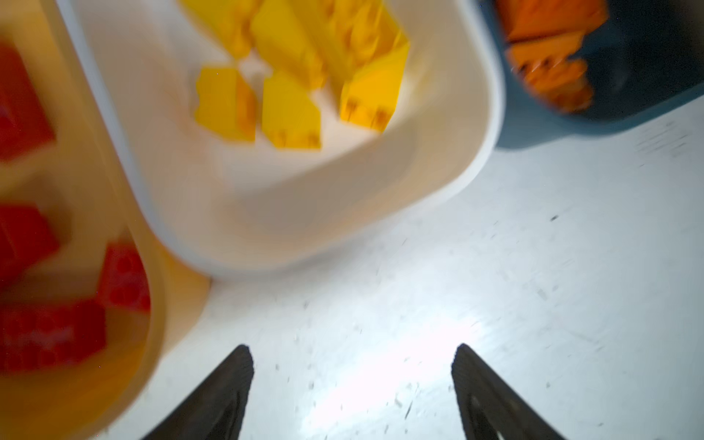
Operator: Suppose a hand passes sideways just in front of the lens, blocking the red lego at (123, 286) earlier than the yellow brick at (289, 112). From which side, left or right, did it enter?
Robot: left
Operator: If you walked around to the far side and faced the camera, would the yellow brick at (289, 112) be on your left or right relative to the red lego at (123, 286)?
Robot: left
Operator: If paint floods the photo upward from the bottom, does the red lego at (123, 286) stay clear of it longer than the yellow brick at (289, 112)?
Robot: no
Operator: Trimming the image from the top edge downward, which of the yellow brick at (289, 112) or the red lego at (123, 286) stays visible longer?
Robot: the red lego
